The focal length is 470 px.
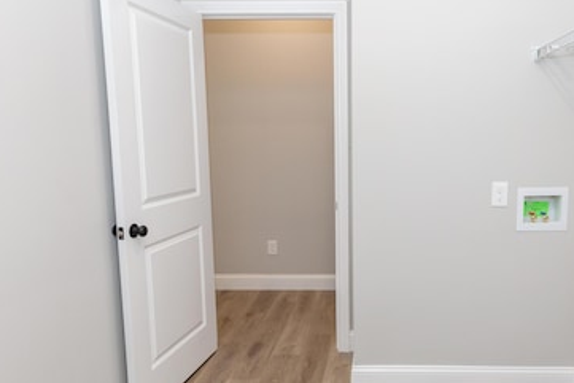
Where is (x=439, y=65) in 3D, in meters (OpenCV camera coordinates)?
(0.73, -0.60, 2.15)

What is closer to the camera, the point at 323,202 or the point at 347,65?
the point at 347,65

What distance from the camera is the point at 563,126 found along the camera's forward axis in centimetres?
207

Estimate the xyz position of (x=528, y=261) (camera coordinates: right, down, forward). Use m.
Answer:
(1.22, 0.35, 2.18)

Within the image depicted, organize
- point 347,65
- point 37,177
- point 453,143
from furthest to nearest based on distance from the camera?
point 347,65
point 453,143
point 37,177

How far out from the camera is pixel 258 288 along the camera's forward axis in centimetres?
414

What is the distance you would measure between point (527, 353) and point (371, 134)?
54.8 inches

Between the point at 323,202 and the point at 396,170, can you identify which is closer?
the point at 396,170

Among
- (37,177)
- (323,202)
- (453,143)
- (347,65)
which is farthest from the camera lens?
(323,202)

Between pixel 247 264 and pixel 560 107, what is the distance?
285cm

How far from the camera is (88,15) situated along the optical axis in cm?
207

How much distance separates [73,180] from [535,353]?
229 cm

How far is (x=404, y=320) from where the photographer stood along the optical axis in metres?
2.34

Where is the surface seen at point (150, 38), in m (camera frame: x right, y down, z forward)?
(-0.61, -0.70, 2.30)

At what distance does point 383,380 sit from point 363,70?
1.59 metres

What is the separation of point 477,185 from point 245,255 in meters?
2.41

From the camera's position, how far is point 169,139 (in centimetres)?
245

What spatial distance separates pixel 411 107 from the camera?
7.19 ft

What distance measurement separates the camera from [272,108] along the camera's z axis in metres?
3.96

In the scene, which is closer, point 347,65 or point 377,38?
point 377,38

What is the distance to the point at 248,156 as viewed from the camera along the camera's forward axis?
404 centimetres

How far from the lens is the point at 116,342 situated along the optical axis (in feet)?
7.37

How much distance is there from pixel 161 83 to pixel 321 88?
1780 mm
